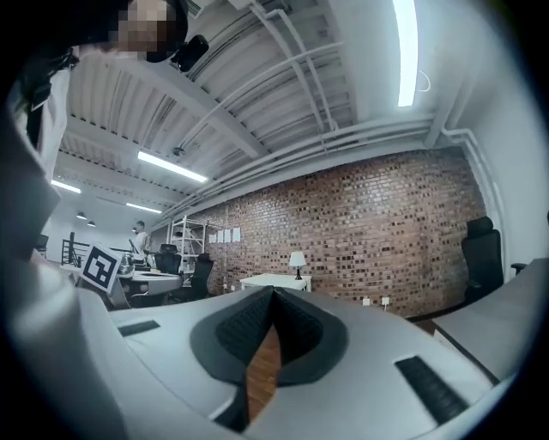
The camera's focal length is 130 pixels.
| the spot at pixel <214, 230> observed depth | 2.92 meters |
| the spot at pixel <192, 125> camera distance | 1.47 meters |
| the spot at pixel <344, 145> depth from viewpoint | 1.57 meters |
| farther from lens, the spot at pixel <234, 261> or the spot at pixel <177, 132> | the spot at pixel <234, 261> |
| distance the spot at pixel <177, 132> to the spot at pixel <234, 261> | 2.48 meters |
